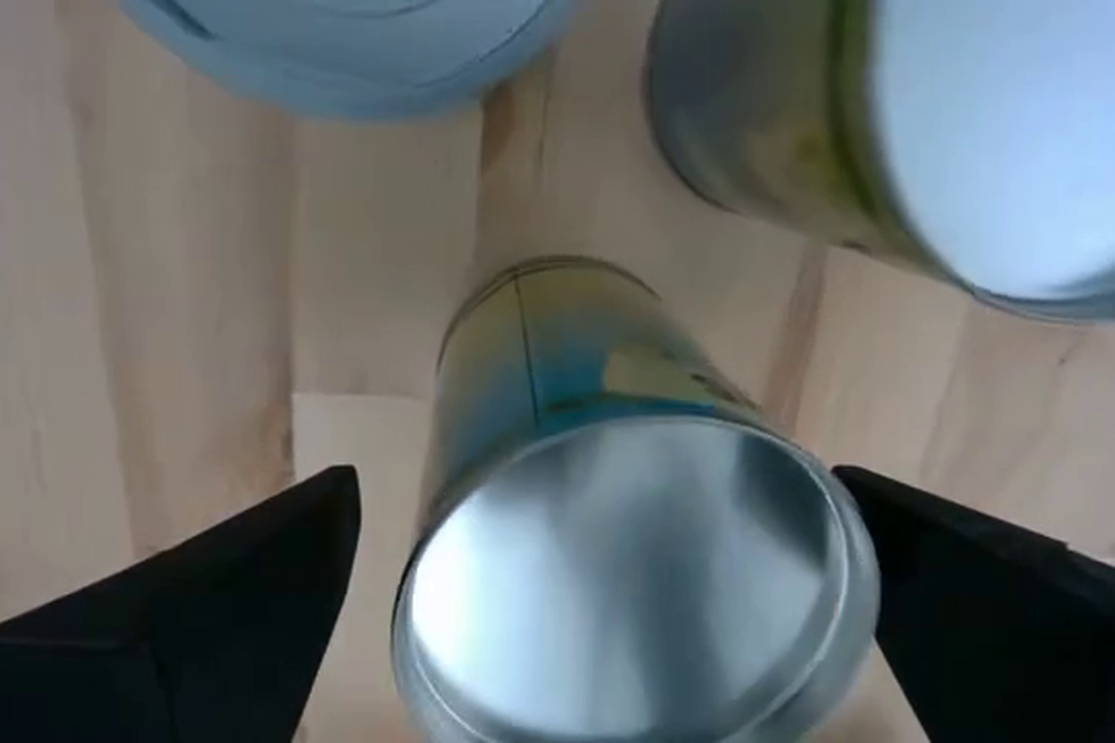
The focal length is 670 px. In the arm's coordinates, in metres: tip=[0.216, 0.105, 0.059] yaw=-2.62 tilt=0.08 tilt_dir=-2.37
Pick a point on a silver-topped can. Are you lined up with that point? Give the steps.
Silver-topped can: at (630, 589)
Where the gripper would land: (606, 487)
Error right in the picture ≈ 0.000 m
Error up in the picture ≈ -0.007 m
Picture right, in the arm's axes = (cos(yaw), sin(yaw)) = (cos(-2.62), sin(-2.62)) = (-0.867, -0.498)
Picture up, in the arm's axes = (-sin(yaw), cos(yaw)) = (0.498, -0.867)
Move = error right × picture right + error up × picture up = 0.000 × (-0.867, -0.498) + (-0.007) × (0.498, -0.867) = (-0.003, 0.006) m
Goal = tip + move = (0.216, 0.105) + (-0.003, 0.006) = (0.213, 0.111) m
Length of the move = √((-0.003)² + 0.006²) = 0.007 m
Lined up (within 0.02 m)? 0.007 < 0.02, so yes
